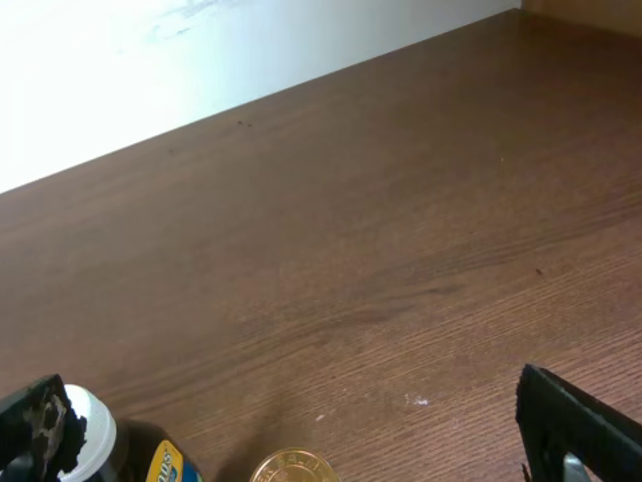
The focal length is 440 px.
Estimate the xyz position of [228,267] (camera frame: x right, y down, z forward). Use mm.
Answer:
(-77, 22, 353)

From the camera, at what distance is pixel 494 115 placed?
45.5cm

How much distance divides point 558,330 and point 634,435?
0.22 metres

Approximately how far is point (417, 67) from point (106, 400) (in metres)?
0.52

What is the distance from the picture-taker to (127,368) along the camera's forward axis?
11.49 inches

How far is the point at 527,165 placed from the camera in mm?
386

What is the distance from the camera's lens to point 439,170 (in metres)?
0.40

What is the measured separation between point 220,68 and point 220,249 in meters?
0.30

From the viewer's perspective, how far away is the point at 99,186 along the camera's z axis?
1.637 ft

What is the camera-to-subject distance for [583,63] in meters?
0.50

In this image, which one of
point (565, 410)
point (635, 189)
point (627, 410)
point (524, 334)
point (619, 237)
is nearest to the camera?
point (565, 410)

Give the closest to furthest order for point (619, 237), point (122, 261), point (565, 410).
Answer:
point (565, 410), point (619, 237), point (122, 261)

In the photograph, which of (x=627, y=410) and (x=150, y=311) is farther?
(x=150, y=311)

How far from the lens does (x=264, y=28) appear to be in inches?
21.52

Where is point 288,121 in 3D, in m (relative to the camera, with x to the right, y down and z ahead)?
(-0.041, -0.147, 0.532)

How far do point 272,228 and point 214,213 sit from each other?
0.07 m

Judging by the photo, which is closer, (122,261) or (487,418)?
(487,418)

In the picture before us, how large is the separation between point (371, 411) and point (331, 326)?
65 mm

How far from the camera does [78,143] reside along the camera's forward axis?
1.777 feet

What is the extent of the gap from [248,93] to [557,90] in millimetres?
365

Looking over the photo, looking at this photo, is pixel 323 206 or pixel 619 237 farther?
pixel 323 206

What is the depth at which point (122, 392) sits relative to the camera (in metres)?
0.28

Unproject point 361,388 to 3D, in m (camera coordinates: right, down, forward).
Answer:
(0.023, 0.086, 0.256)
